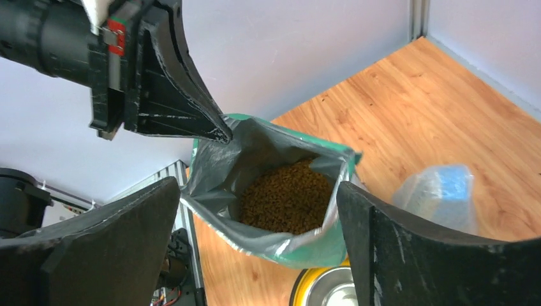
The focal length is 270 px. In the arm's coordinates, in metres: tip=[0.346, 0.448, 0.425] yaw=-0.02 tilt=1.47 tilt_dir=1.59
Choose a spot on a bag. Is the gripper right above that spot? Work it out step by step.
Bag: pixel (217, 169)
Where the gripper would land: (352, 285)
Offset right in the picture ≈ -0.075 m
Offset up in the picture ≈ 0.066 m
Picture right, in the arm's axes = (cos(yaw), sin(yaw)) = (cos(-0.02), sin(-0.02)) = (1.000, -0.020)
Picture up, in the arm's axes = (-sin(yaw), cos(yaw)) = (0.020, 1.000)
Move = offset right × picture right + offset up × picture up = -0.075 × (1.000, -0.020) + 0.066 × (0.020, 1.000) = (-0.074, 0.068) m
New position = tip + move = (0.346, 0.448) + (-0.074, 0.068) = (0.272, 0.516) m
Length of the move = √((-0.074)² + 0.068²) = 0.100 m
Lined up (within 0.02 m)? 0.100 ≥ 0.02, so no
